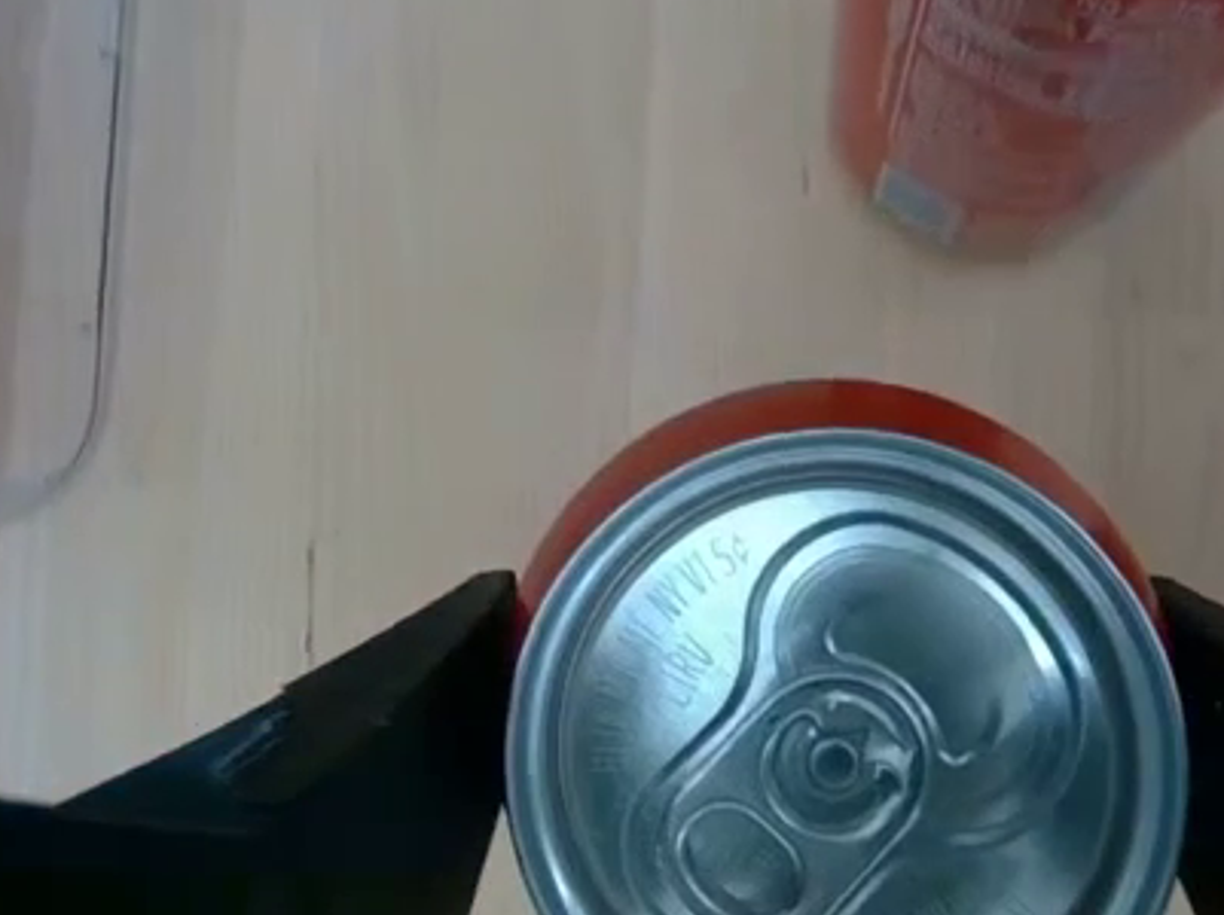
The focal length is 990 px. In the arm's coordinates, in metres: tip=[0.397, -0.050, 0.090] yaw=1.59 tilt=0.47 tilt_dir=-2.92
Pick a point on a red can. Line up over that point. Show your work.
Red can: at (837, 718)
Spot straight below the gripper: (786, 628)
Error right in the picture ~ 0.004 m
Error up in the picture ~ -0.006 m
Picture right, in the arm's axes = (cos(yaw), sin(yaw)) = (cos(1.59), sin(1.59)) = (-0.019, 1.000)
Picture up, in the arm's axes = (-sin(yaw), cos(yaw)) = (-1.000, -0.019)
Move = error right * picture right + error up * picture up = 0.004 * (-0.019, 1.000) + (-0.006) * (-1.000, -0.019) = (0.006, 0.004) m
Target = tip + move = (0.397, -0.050) + (0.006, 0.004) = (0.403, -0.046) m
Distance to move = sqrt(0.006**2 + 0.004**2) = 0.007 m
Lined up to begin with (within 0.02 m)? 0.007 < 0.02, so yes
